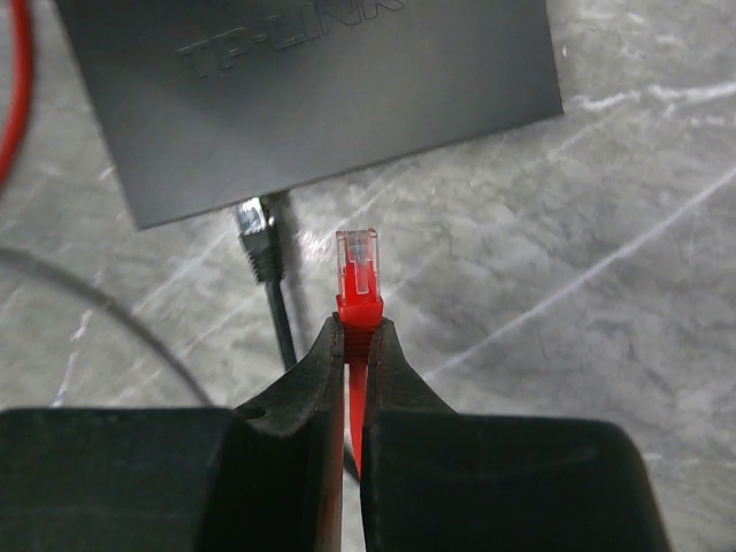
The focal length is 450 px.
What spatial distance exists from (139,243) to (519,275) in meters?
0.166

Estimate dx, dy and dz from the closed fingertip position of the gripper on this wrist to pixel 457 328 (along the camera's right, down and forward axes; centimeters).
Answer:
(3.9, 0.4, 4.0)

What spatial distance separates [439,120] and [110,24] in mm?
119

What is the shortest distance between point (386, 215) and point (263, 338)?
8.0cm

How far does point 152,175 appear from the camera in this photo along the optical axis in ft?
0.546

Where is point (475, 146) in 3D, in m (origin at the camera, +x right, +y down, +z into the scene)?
(0.037, -0.048, 0.170)

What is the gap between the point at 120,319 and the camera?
215 millimetres

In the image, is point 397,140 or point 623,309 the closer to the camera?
point 397,140

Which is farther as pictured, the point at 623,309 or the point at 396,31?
the point at 623,309

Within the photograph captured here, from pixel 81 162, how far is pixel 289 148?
0.359ft

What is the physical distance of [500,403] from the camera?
0.638 feet

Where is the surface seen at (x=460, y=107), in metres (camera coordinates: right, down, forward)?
(0.027, -0.053, 0.143)

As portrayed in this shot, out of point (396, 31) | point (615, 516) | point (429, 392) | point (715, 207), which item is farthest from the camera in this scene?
point (715, 207)

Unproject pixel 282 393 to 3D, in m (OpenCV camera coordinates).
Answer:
(-0.018, 0.023, 0.085)

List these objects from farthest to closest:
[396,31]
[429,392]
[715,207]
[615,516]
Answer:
1. [715,207]
2. [396,31]
3. [429,392]
4. [615,516]

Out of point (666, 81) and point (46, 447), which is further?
point (666, 81)

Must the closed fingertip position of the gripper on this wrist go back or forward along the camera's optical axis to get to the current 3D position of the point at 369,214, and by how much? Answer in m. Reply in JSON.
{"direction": "forward", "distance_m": 0.034}

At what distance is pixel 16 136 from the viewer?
19.8cm

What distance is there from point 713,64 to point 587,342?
0.349 feet

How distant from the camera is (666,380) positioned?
18.0 cm

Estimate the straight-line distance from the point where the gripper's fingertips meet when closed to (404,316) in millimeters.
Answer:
46

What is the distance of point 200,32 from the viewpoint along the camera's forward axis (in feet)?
0.494

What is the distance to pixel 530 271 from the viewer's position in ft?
0.584

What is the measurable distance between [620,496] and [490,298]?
0.156m

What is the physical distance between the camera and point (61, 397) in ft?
0.770

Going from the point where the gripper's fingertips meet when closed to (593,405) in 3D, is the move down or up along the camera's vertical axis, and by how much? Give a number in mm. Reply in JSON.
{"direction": "down", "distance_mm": 37}

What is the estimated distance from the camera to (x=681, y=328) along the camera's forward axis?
0.571 ft
